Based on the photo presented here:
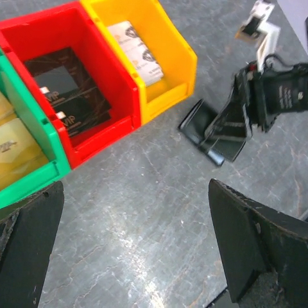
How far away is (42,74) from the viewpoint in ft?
1.116

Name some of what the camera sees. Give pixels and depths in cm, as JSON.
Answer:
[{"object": "card holder", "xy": [201, 117], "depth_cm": 44.4}]

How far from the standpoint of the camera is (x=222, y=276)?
0.400m

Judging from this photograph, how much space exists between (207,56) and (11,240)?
0.507 m

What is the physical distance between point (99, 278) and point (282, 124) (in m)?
0.476

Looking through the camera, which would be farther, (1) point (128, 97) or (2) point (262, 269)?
(1) point (128, 97)

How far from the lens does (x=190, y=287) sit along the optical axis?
37.2 cm

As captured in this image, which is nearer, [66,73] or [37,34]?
[37,34]

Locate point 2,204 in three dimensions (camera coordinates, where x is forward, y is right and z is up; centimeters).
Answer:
(25.9, -16.2, -5.4)

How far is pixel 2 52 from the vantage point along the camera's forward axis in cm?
26.0

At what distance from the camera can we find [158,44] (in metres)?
0.415

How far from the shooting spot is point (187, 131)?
0.434m

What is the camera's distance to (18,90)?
257mm

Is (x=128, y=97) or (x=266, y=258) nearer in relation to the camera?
(x=266, y=258)

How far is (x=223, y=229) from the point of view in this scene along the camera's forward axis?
0.412 feet

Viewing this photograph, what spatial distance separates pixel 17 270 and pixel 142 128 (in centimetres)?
32.7

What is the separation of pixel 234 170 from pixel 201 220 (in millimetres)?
119

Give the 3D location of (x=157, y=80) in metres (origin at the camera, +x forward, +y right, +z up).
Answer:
(0.435, 0.006, 0.126)
